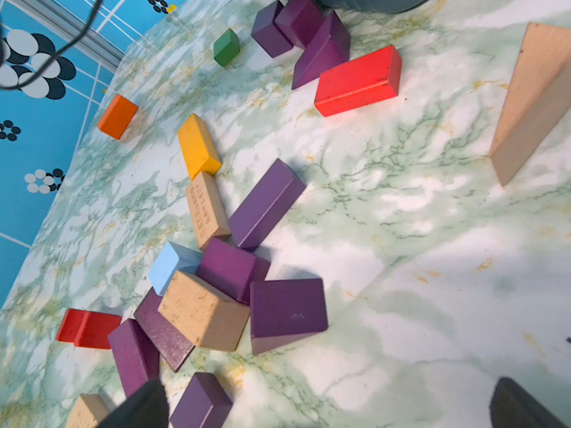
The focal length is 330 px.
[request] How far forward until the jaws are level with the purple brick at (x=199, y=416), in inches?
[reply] 2.3
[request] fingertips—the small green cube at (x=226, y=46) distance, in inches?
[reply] 14.5
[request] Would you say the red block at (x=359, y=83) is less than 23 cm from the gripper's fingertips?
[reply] yes
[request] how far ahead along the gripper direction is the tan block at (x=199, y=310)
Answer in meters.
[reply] 0.095
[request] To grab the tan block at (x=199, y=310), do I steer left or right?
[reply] left
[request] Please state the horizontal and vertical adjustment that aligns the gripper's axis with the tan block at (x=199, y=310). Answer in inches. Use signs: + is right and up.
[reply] (-3.0, -2.2)
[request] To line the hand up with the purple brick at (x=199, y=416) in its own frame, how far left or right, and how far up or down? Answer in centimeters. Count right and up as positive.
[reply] (-7.0, -9.8)
